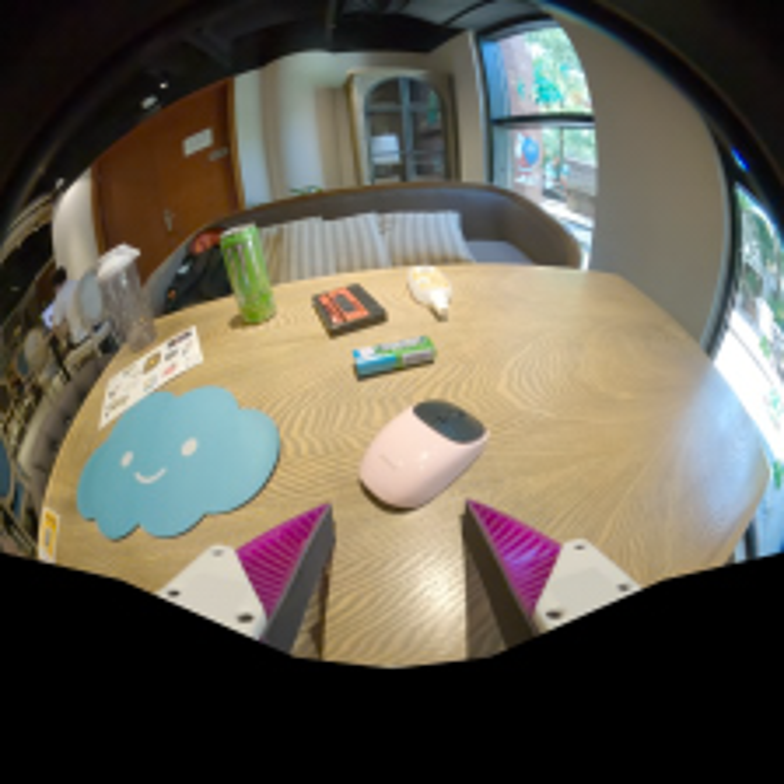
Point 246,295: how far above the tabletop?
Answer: Roughly 5.1 cm
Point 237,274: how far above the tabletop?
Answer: Roughly 8.7 cm
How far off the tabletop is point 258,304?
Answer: Roughly 3.2 cm
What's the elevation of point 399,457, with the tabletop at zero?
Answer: Roughly 3.0 cm
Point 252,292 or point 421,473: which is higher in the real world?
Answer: Point 252,292
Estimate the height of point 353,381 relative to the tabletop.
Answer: Roughly 0.0 cm
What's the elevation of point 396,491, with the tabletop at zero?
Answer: Roughly 1.8 cm
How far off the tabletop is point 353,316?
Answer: Roughly 1.5 cm
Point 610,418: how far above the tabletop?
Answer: Roughly 0.0 cm
